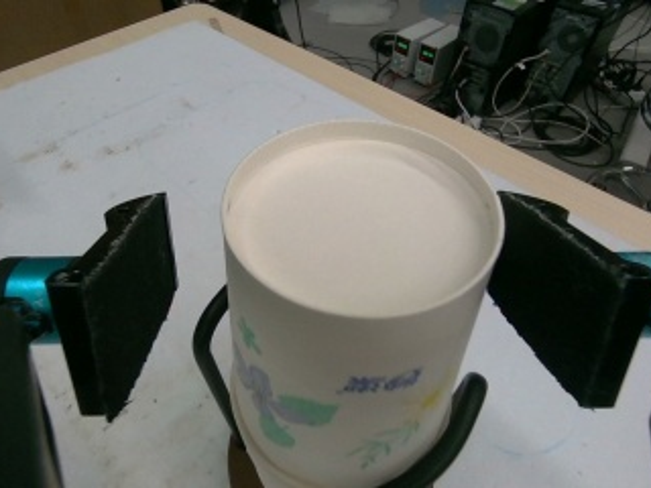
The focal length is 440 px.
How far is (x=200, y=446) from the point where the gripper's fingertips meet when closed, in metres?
0.178

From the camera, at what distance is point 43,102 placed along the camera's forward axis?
452 mm

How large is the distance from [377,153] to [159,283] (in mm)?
56

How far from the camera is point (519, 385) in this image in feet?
0.891

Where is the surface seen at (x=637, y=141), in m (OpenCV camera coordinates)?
(0.958, -0.317, 1.423)

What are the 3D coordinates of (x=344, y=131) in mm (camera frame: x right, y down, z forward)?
(4, -26, 102)

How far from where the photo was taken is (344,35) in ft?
6.823

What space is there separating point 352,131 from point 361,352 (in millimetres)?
52

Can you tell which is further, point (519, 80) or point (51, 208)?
point (519, 80)

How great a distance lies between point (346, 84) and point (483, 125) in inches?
47.70

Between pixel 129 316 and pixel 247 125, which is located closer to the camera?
pixel 129 316

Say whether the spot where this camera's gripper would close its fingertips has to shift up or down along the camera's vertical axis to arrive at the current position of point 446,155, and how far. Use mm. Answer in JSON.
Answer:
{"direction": "up", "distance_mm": 26}

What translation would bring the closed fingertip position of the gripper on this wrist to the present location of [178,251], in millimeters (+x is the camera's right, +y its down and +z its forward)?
(-112, -1, 214)

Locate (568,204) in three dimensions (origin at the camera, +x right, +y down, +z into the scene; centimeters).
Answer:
(20.2, -3.3, 38.3)

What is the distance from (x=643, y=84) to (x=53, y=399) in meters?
2.123

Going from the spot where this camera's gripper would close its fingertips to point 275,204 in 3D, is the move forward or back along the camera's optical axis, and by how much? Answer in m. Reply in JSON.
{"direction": "back", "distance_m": 0.026}

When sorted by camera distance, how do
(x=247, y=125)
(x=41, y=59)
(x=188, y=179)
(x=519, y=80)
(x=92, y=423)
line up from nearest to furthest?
(x=92, y=423) < (x=188, y=179) < (x=247, y=125) < (x=41, y=59) < (x=519, y=80)

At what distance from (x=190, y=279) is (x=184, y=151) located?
0.151 meters

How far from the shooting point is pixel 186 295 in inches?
11.89

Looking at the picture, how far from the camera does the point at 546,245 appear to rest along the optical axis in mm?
86

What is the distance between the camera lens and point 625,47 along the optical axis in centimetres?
192.3

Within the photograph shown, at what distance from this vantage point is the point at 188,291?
30.4 cm

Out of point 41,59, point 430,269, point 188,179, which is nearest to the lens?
point 430,269

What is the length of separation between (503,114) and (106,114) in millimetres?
1479

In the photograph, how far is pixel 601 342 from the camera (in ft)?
0.245

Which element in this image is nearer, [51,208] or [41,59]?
[51,208]

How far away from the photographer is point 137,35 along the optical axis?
22.67 inches
